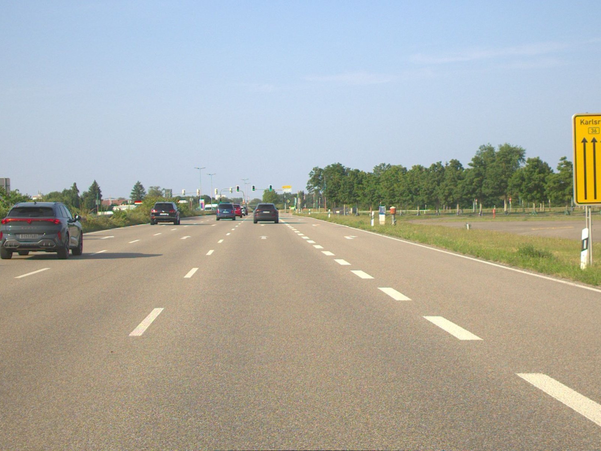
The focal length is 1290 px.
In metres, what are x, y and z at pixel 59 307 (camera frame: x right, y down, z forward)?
(-3.54, 1.20, 18.95)

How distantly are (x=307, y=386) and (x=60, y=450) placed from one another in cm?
328

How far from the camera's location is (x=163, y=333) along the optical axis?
1525cm

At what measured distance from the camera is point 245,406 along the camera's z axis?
9892mm

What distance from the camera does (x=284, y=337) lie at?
14.9 metres

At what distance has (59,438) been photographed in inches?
336

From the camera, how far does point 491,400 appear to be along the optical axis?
10195 mm

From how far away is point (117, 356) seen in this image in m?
13.0

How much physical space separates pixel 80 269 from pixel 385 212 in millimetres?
48466

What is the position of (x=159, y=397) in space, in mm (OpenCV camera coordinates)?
(-1140, 1372, 10371)

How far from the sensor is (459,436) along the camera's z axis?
28.2 ft

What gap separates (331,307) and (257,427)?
10.2m

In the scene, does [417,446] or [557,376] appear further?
[557,376]

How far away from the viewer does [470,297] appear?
70.0 ft

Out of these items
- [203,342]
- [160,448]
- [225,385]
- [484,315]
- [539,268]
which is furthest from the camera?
[539,268]

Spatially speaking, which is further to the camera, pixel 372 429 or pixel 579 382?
pixel 579 382

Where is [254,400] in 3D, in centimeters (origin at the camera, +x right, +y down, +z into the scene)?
(-36, 136, 1010)

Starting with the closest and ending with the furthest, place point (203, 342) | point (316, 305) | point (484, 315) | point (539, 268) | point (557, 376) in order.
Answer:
1. point (557, 376)
2. point (203, 342)
3. point (484, 315)
4. point (316, 305)
5. point (539, 268)

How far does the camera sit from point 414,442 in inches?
331

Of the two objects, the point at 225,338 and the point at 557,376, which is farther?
the point at 225,338

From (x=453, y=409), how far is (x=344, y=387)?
4.63 feet

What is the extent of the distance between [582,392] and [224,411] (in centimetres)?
302

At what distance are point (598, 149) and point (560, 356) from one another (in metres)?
18.7
